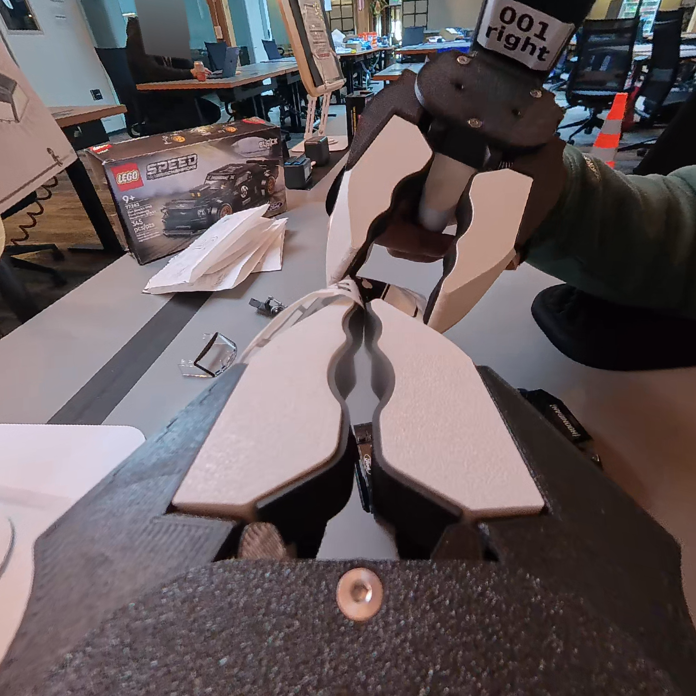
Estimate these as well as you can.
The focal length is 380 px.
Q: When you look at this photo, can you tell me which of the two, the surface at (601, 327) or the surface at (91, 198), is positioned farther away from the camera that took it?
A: The surface at (91, 198).
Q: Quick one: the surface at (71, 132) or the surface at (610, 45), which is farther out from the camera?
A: The surface at (610, 45).
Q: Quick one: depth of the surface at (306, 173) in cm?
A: 84.1 centimetres.
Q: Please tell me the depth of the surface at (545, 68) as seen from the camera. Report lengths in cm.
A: 17.6 centimetres.
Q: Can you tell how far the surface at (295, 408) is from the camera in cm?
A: 8.3 centimetres.
